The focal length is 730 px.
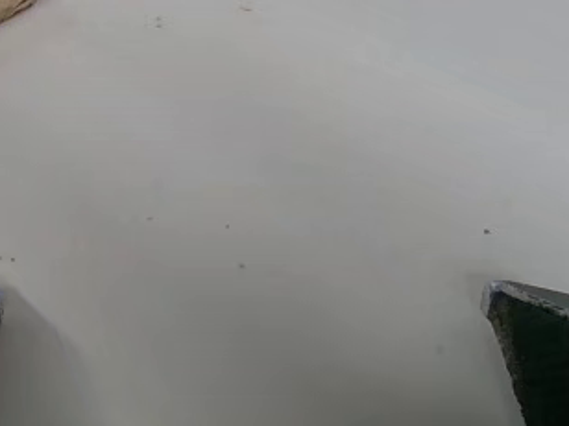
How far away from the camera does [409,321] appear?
4.40 inches

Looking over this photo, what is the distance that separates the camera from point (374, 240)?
0.398 feet

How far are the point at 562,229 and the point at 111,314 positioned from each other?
76 millimetres

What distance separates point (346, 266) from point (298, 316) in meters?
0.01

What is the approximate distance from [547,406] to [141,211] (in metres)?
0.07

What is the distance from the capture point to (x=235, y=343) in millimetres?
105

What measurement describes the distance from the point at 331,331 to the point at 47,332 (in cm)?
4.1

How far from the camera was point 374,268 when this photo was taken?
0.12m

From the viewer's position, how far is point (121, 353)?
10.1 centimetres

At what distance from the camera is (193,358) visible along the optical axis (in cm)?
10.2

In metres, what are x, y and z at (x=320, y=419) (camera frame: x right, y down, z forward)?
(0.005, 0.028, 0.099)

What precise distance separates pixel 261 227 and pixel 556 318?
0.157 feet

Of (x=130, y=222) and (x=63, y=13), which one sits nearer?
(x=130, y=222)

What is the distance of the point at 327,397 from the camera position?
0.10 metres

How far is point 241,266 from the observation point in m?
0.11

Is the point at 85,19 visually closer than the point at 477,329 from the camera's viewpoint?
No

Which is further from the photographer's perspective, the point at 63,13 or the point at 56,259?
the point at 63,13

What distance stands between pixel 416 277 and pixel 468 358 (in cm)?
1.5

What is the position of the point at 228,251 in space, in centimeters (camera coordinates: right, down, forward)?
(-0.9, 0.6, 11.5)

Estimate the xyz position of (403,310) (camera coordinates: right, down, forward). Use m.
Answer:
(0.018, 0.015, 0.113)

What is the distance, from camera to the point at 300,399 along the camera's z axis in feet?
0.33
